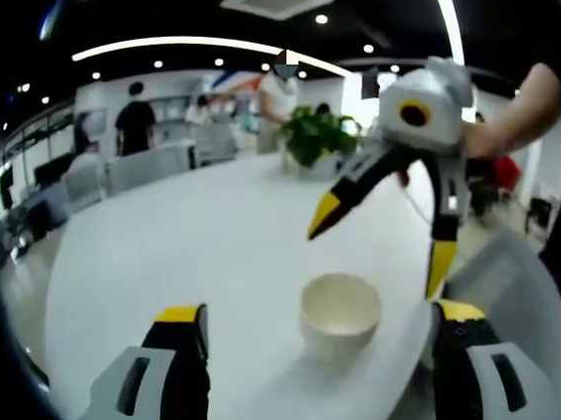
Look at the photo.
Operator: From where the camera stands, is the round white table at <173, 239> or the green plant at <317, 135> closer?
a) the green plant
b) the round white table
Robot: b
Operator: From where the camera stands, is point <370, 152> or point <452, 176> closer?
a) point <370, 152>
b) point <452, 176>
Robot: b
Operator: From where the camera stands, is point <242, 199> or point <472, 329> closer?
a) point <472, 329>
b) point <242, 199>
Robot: a
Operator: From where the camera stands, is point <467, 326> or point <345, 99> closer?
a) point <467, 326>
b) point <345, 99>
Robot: a
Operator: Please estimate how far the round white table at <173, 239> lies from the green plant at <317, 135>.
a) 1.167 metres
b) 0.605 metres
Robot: b
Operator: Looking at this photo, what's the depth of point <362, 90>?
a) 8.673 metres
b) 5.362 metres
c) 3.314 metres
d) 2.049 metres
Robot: d
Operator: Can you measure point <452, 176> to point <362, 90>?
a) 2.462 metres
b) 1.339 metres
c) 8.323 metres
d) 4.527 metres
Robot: a
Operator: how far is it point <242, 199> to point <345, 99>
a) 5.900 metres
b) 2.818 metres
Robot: a
